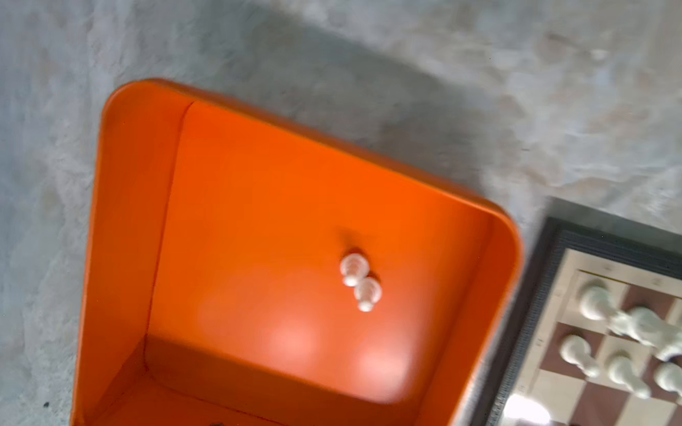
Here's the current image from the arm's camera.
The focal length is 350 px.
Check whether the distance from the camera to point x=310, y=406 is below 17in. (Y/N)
Y
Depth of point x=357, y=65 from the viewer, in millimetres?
The distance from the camera to point x=357, y=65 is 193mm.
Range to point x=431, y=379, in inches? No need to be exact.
The depth of point x=431, y=379 is 8in.
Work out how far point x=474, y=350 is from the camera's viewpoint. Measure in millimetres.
Point x=474, y=350 sits 160mm from the camera.
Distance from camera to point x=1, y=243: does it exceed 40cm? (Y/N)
N
